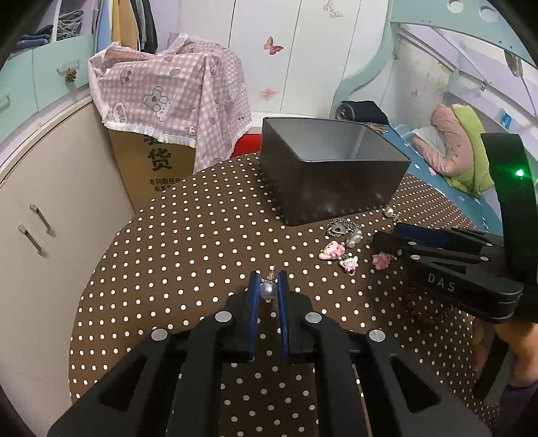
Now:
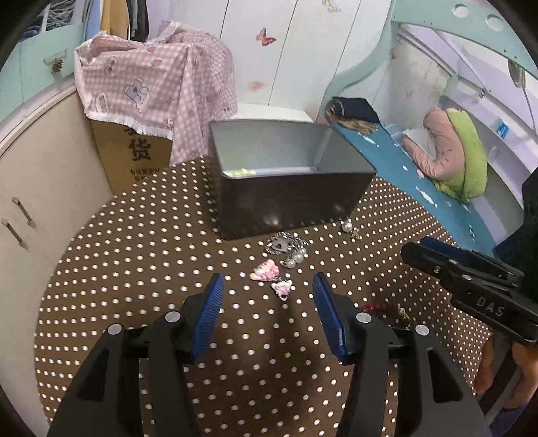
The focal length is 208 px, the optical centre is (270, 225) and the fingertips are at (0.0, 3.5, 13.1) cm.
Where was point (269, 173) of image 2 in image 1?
[332, 159]
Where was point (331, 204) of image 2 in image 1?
[374, 193]
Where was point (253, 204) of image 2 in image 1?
[313, 190]
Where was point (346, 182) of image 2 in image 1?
[390, 169]
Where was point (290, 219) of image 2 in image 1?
[342, 206]
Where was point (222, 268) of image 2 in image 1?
[292, 250]
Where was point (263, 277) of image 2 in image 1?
[332, 255]
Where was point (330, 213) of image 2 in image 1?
[373, 201]
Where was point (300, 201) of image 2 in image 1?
[356, 186]
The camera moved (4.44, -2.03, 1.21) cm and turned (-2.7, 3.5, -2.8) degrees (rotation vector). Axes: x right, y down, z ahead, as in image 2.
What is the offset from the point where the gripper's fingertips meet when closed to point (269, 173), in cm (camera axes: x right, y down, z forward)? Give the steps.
Same point in image 1: (332, 159)
Lens distortion: too large to triangulate
Depth ≈ 13.5 cm
Right of the camera = (x - centre x) · depth / focal length = (269 - 270) · 13.5 / 208 = -0.1 cm
Down from the camera = (y - centre y) · depth / focal length = (173 - 225) · 13.5 / 208 = -3.4 cm
Offset = (right, down, depth) - fingertips = (-0.1, -3.4, 13.5) - (0.0, 3.5, 13.1) = (-0.1, -6.9, 0.4) cm
Between the fingers? no
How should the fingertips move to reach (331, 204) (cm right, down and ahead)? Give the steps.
Same point in image 1: (374, 193)
Lens distortion: too large to triangulate
Depth ≈ 18.5 cm
Right of the camera ≈ 5.6 cm
Down from the camera ≈ -1.9 cm
Offset = (right, down, depth) - fingertips = (5.6, -1.9, 18.5) - (0.0, 3.5, 13.1) = (5.6, -5.4, 5.4) cm
Between the fingers? no
